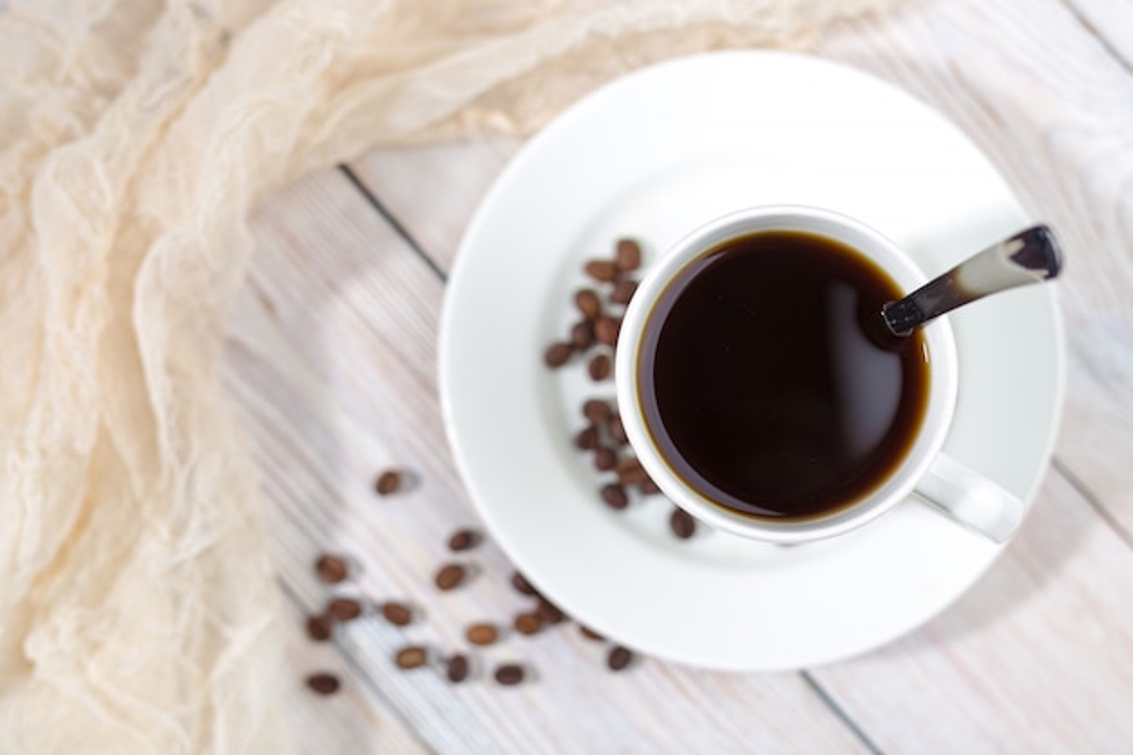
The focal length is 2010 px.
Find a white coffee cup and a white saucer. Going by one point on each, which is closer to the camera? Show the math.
White coffee cup: pixel (920, 448), depth ~ 45.7 cm
White saucer: pixel (657, 200), depth ~ 53.5 cm
Comparison: 45.7 < 53.5
Closer to the camera: white coffee cup
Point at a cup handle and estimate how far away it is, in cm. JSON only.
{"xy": [971, 498], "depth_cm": 45.4}
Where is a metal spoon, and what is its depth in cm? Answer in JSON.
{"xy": [980, 279], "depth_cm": 43.4}
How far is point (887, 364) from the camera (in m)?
0.481
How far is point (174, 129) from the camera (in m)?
0.543
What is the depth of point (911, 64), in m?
0.564
